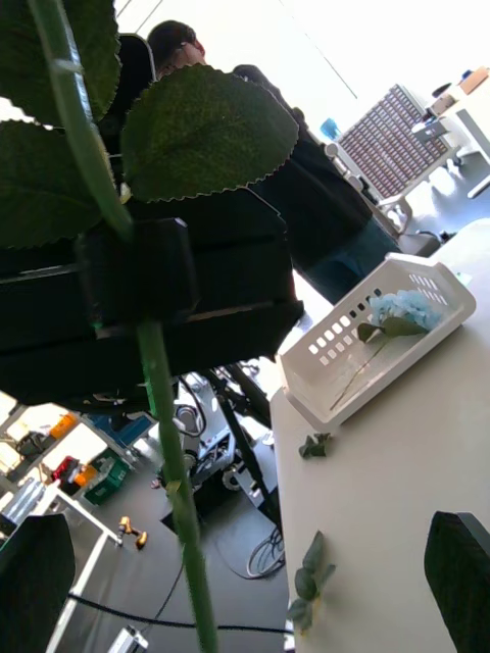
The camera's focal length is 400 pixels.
Out of the surface at [278, 198] and the surface at [153, 450], closest to the camera is the surface at [278, 198].
The depth of the surface at [387, 38] exceeds that of the surface at [354, 277] by 2.20 metres.
Between the surface at [438, 196] and the surface at [261, 490], the lens is nearest to the surface at [261, 490].
The distance from the surface at [278, 198] to the surface at [387, 38] is 3.40 metres.
Seen from the camera, the surface at [253, 38] lies at a depth of 4.00 metres.
The real-world distance between the surface at [253, 38] and the surface at [438, 196] is approximately 2.44 metres.
